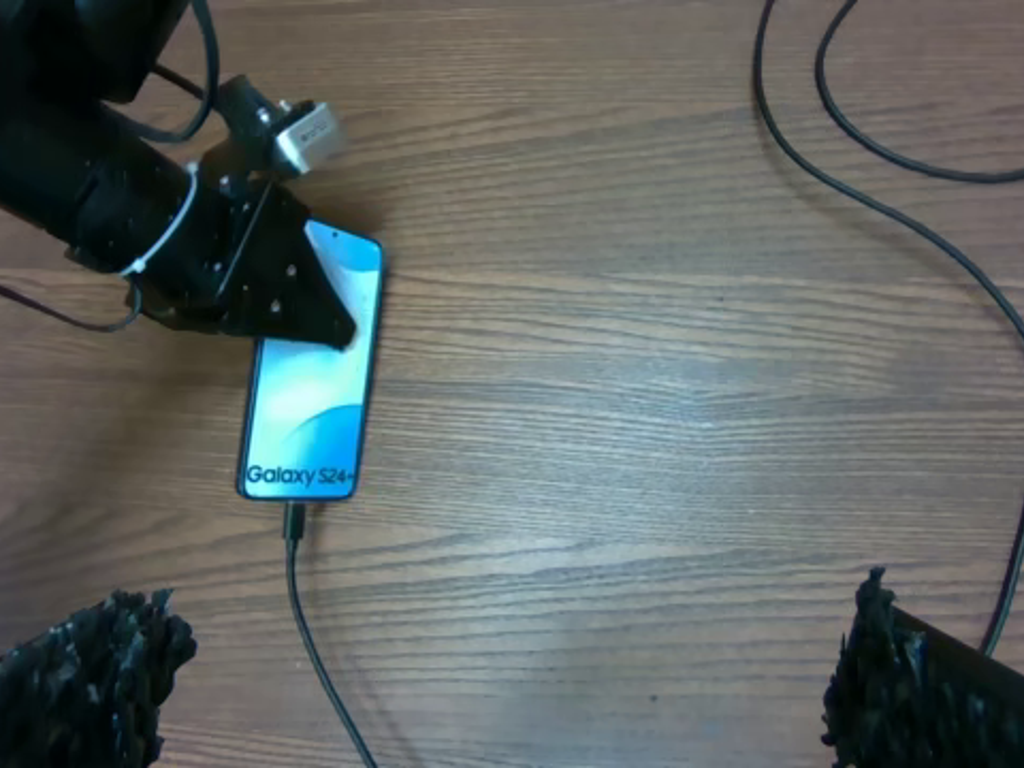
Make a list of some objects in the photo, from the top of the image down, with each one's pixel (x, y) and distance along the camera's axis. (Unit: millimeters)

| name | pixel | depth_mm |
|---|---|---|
| smartphone | [306, 412] | 398 |
| black charging cable | [295, 515] | 409 |

